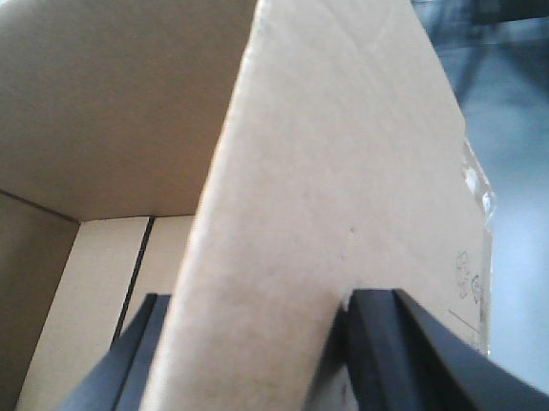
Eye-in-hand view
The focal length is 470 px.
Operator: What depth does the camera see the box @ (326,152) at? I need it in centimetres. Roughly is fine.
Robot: 11 cm
